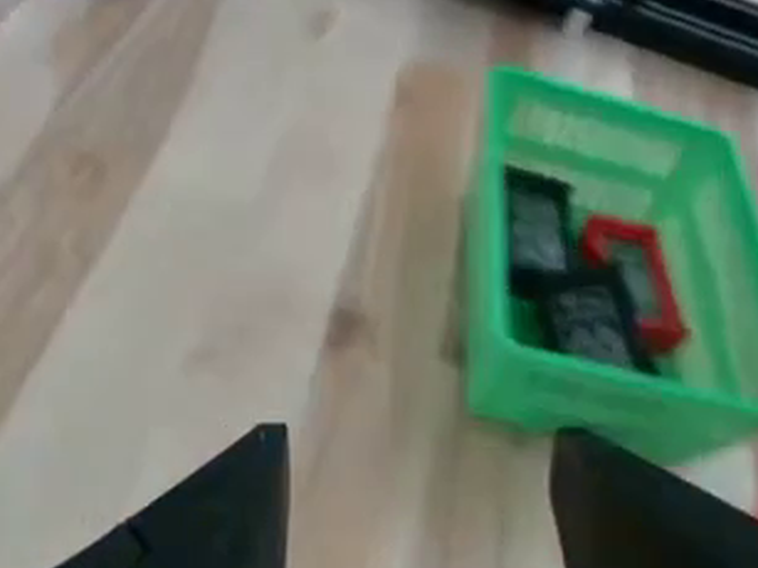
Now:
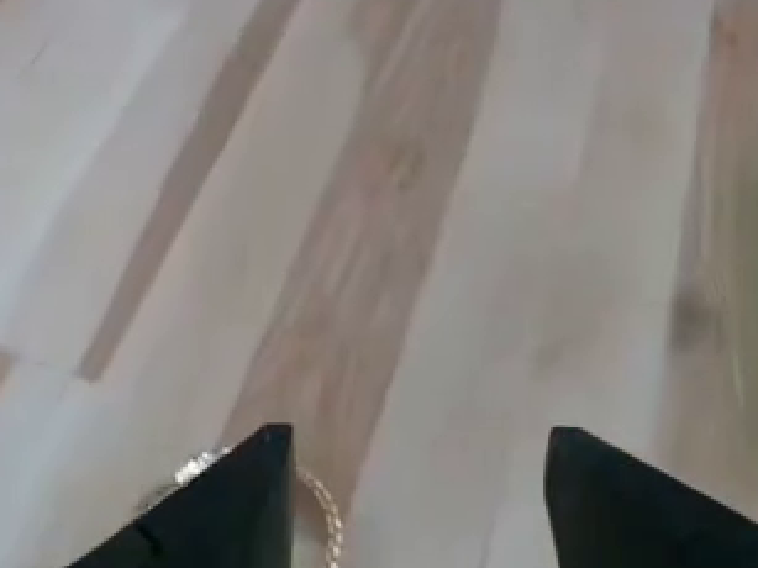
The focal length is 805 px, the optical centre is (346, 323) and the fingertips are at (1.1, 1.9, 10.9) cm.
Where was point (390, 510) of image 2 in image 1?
[13, 493]
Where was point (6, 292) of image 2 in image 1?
out of view
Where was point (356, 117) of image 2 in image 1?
[42, 129]
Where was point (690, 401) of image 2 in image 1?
[341, 396]
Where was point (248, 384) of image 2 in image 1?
out of view
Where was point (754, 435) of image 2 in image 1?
[398, 428]
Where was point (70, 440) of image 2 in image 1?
out of view
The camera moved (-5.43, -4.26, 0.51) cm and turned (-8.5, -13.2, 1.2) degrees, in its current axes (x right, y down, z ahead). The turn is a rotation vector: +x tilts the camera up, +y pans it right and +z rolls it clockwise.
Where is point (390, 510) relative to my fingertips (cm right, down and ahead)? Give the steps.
Same point in image 1: (13, 493)
Lens distortion: small
Without the rotation = (13, 493) rotated by (8.5, 13.2, -1.2) degrees = (221, 368)
Parallax in x = 221 − 390 = -169 px
Pixels from centre = 221 − 346 = -125 px
Depth = (focal length × move right − pixels from centre × move ahead) / parallax = (805 × (-5.43) − (-125) × 0.51) / (-169) = (-4371.15 − (-63.75)) / (-169) = -4307.4 / (-169) = 25.5 cm
Right of the camera = (x − centre x) × depth / focal length = (390 − 346) × 25.5 / 805 = 1.4 cm
Down from the camera = (y − centre y) × depth / focal length = (510 − 323) × 25.5 / 805 = 5.9 cm
Offset = (right, down, depth) − fingertips = (1.4, 5.9, 25.5) − (1.1, 1.9, 10.9) = (0.3, 4.0, 14.6) cm
Is that point where the fingertips would close? no
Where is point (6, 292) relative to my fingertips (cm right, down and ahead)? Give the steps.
Same point in image 1: out of view, so can't triangulate
Depth by eye ≈ 27.6 cm
Right of the camera = (x − centre x) × depth / focal length = (6 − 346) × 27.6 / 805 = -11.7 cm
Down from the camera = (y − centre y) × depth / focal length = (292 − 323) × 27.6 / 805 = -1.1 cm
Offset = (right, down, depth) − fingertips = (-11.7, -1.1, 27.6) − (1.1, 1.9, 10.9) = (-12.8, -3.0, 16.7) cm
Is that point where the fingertips would close? no
